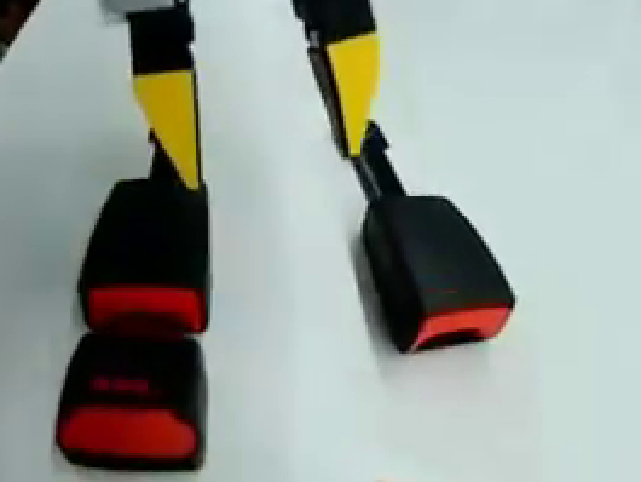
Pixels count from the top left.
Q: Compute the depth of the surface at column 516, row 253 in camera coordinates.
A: approximately 26.0 cm
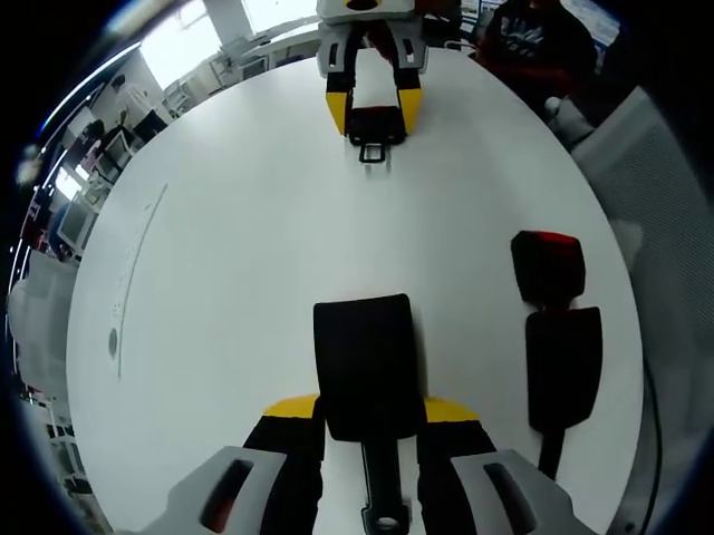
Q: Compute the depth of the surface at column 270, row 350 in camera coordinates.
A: approximately 14.2 cm
